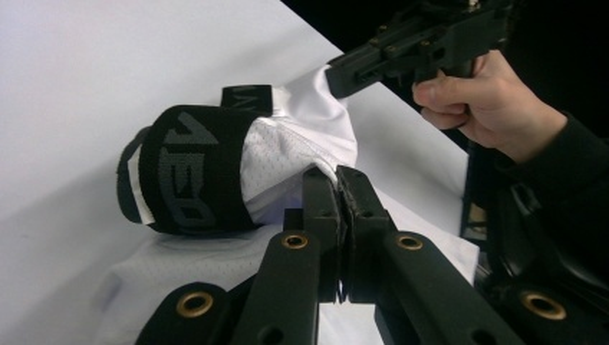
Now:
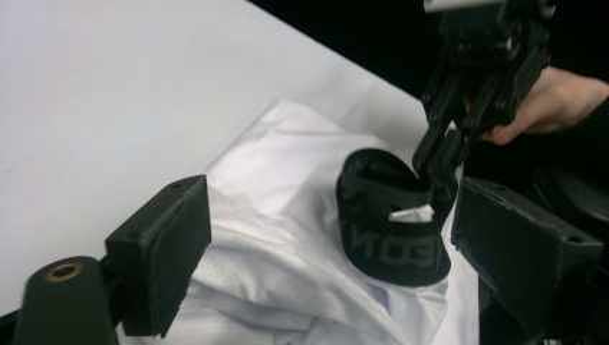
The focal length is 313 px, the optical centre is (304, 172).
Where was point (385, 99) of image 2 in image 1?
[392, 119]
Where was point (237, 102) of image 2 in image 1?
hidden
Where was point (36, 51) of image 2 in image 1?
[30, 64]
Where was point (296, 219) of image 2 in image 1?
hidden
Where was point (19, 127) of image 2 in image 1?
[22, 177]
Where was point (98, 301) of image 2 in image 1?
on the gripper
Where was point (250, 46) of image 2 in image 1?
[261, 50]
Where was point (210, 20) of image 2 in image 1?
[219, 14]
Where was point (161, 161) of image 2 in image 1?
hidden
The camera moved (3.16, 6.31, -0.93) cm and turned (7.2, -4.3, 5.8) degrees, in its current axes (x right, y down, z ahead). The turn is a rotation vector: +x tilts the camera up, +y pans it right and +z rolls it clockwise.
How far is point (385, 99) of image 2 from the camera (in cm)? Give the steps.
Match in image 1: (392, 119)
Lens distortion: small
Corrected for the turn = (392, 119) rotated by (-7.2, 4.3, -5.8) degrees = (412, 148)
Shift in y = 148 − 99 = 49 px
Pixels from centre = 148 − 172 = -24 px
Depth = (focal length × move down − pixels from centre × move ahead) ÷ shift = (313 × 6.31 − (-24) × (-0.93)) ÷ 49 = (1975.03 − 22.32) ÷ 49 = 1952.71 ÷ 49 = 39.9 cm
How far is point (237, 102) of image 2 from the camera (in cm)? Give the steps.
Match in image 1: hidden, so can't triangulate
Depth ≈ 27.7 cm
